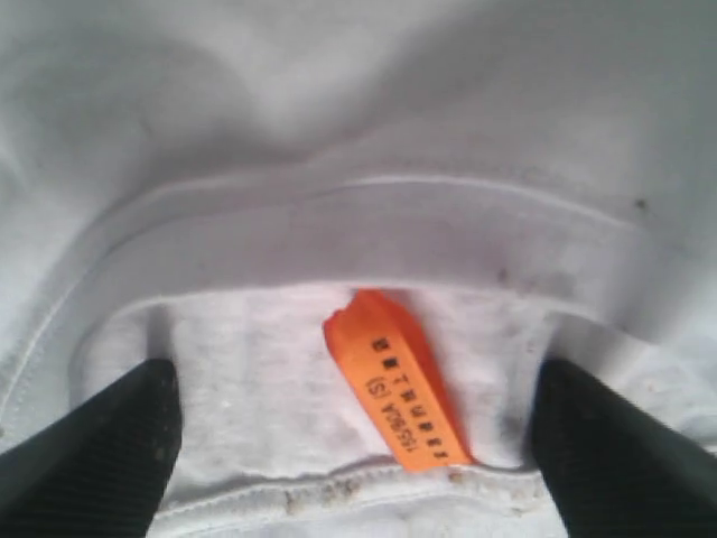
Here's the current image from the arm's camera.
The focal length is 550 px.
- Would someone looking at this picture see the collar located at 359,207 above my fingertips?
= yes
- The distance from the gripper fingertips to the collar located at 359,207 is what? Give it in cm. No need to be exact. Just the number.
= 5
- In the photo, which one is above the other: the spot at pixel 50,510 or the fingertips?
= the fingertips
